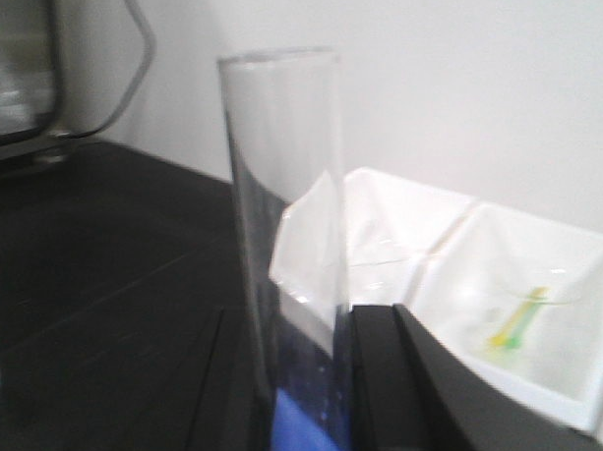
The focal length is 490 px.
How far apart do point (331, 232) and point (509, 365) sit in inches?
17.62

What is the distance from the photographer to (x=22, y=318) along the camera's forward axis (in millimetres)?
520

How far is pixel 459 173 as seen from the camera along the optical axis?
64.0cm

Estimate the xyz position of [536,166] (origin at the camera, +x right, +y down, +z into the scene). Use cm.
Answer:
(28.4, -7.2, 58.8)

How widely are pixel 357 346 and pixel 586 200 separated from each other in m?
0.58

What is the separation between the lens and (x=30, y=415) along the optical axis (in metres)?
0.41

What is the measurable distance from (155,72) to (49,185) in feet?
0.89

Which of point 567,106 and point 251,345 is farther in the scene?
point 567,106

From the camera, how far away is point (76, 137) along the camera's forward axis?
3.250 ft

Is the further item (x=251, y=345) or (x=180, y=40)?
(x=180, y=40)

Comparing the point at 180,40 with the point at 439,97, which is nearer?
the point at 439,97

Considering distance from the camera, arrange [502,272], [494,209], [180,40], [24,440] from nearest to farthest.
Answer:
[24,440] → [502,272] → [494,209] → [180,40]

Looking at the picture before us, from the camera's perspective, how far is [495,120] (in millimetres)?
597

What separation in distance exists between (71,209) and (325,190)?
76.2 cm

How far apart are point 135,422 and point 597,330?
437mm

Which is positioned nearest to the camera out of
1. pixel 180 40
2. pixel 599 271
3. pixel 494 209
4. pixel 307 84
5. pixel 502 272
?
pixel 307 84

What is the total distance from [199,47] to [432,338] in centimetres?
81.4

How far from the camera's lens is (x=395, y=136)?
2.204 ft

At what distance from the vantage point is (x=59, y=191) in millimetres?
825

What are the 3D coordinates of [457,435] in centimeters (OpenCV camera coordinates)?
(2.1, 2.8, 6.7)

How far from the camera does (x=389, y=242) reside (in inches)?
25.48

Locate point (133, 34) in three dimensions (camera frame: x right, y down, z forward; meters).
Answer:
(-0.307, -0.349, 0.888)

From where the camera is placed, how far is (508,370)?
47.4 cm
